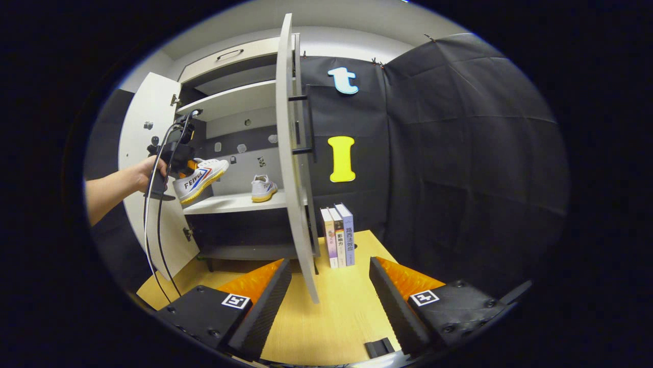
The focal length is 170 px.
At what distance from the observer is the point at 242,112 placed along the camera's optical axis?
63.4cm

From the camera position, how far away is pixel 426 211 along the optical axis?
0.80 meters

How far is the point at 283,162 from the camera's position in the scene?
7.98 inches

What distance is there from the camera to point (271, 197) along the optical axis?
0.54m

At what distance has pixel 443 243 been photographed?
68.2cm

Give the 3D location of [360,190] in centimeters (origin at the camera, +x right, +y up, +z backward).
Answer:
(21.2, -1.6, -102.3)

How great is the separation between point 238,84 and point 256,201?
0.67m

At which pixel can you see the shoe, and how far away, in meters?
(264, 188), 0.497 meters

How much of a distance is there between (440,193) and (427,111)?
0.51 metres

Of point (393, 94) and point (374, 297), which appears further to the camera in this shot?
point (393, 94)

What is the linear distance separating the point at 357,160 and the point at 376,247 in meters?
0.58

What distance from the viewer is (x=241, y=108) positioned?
1.879 feet

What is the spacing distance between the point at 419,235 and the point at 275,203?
0.88m

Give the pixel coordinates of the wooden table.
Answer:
[337, 317]

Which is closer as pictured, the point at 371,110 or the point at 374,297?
the point at 374,297

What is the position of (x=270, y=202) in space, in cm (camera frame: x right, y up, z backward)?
(-17.6, -4.9, -47.9)

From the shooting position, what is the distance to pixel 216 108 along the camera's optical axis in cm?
48.1

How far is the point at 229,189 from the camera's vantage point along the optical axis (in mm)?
699

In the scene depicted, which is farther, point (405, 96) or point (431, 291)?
point (405, 96)
